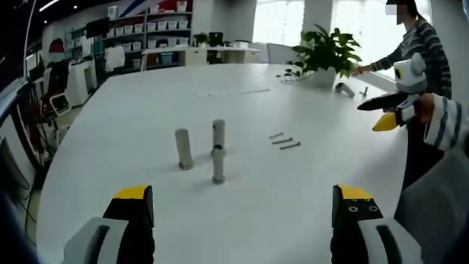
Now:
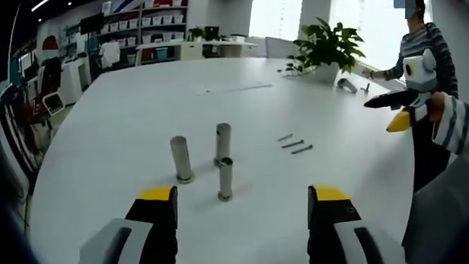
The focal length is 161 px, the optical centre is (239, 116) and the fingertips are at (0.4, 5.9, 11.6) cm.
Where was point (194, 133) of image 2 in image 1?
[195, 130]
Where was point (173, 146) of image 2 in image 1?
[177, 138]
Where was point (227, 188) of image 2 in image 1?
[219, 173]
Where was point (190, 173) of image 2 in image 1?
[190, 161]
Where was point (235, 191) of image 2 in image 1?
[227, 176]
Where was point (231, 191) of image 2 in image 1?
[223, 176]
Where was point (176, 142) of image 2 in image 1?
[179, 134]
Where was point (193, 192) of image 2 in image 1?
[192, 177]
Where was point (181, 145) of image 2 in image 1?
[184, 136]
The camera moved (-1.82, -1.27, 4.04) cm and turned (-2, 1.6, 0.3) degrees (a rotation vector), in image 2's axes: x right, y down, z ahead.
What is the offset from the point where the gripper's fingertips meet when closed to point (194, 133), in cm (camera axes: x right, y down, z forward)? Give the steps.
In image 1: (195, 130)
Lens distortion: small
Corrected for the turn = (195, 130) rotated by (2, -1.6, -0.3) degrees = (190, 125)
Parallax in y = 125 − 133 = -8 px, too small to triangulate
Estimated depth ≈ 29.2 cm
Right of the camera ≈ -8.4 cm
Down from the camera ≈ 3.2 cm
Offset = (right, down, depth) − fingertips = (-8.4, 3.2, 29.2) − (0.4, 5.9, 11.6) = (-8.8, -2.7, 17.6) cm
Would closing now pinch that exact spot? no
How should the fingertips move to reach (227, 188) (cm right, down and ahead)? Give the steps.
In image 1: (219, 173)
Lens distortion: too large to triangulate
Estimated depth ≈ 16.9 cm
Right of the camera ≈ -1.4 cm
Down from the camera ≈ 8.0 cm
Offset = (right, down, depth) − fingertips = (-1.4, 8.0, 16.9) − (0.4, 5.9, 11.6) = (-1.8, 2.1, 5.3) cm
Would closing now pinch that exact spot? no
